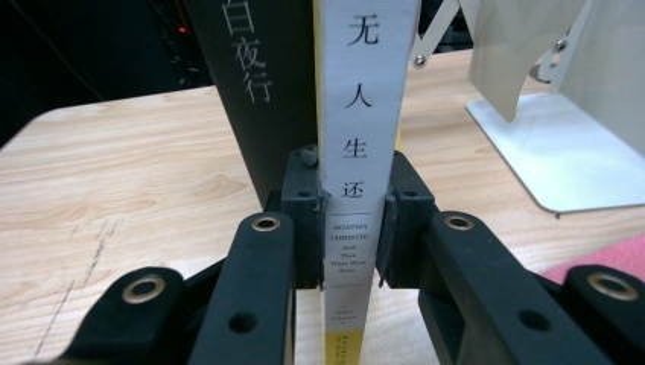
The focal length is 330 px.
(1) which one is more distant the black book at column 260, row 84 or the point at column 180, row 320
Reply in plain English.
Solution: The black book at column 260, row 84 is further.
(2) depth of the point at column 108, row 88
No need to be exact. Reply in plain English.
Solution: Approximately 127 cm.
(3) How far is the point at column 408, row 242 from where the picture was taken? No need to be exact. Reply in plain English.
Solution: Approximately 9 cm.
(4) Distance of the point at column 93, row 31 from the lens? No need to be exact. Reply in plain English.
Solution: The point at column 93, row 31 sits about 116 cm away.
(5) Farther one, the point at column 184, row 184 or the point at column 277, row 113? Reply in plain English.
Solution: The point at column 184, row 184 is more distant.
